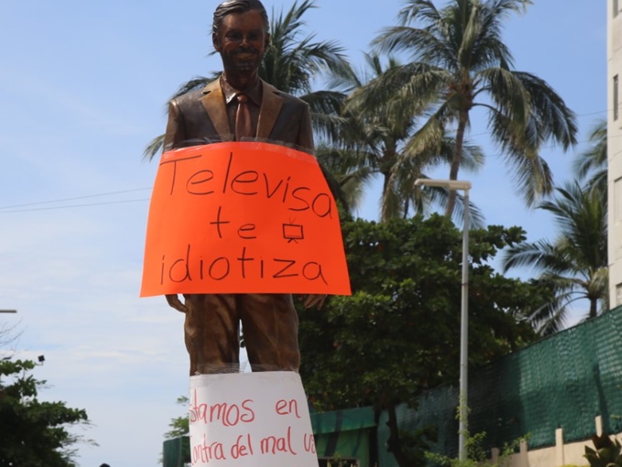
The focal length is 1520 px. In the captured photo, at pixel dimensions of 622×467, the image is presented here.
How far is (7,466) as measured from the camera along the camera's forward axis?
170 ft

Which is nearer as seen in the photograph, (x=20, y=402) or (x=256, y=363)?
(x=256, y=363)

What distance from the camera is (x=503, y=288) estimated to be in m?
36.7

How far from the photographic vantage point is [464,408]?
2803 centimetres

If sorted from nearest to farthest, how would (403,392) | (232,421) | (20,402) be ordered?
(232,421), (403,392), (20,402)

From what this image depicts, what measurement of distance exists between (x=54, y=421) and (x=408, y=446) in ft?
60.5

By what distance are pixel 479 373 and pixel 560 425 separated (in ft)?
23.4

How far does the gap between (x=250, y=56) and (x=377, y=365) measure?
29121 mm

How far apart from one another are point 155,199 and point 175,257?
12.7 inches

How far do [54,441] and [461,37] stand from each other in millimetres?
20325

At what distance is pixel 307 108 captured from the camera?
7064 mm

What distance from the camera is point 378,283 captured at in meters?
35.9

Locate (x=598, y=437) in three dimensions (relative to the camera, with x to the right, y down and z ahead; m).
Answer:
(3.99, 2.84, 21.07)

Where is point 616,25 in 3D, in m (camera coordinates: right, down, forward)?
(7.37, -5.01, 36.82)

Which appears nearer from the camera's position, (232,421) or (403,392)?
(232,421)

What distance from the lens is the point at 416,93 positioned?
134 feet

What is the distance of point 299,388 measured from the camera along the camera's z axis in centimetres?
661

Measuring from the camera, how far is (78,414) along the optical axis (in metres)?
52.6

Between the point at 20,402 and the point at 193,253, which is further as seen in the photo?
the point at 20,402

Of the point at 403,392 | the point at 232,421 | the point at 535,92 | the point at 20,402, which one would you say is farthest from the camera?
the point at 20,402

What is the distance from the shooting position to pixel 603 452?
831 inches

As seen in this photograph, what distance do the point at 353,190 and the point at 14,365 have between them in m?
15.5

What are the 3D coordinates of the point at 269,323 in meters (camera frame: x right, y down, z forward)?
(-0.18, 0.40, 6.69)
